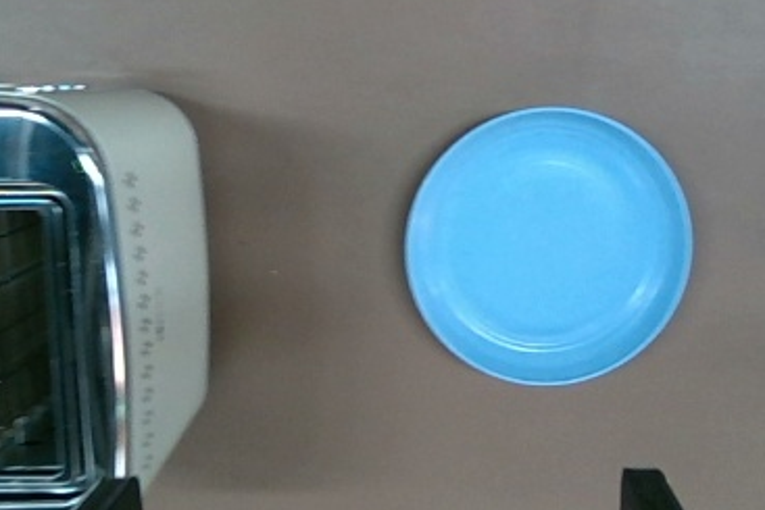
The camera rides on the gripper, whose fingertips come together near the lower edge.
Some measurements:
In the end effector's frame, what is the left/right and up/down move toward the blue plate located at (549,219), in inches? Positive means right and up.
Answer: +3.5, +0.1
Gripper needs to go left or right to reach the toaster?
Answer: left
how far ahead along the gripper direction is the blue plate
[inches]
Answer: 16.4
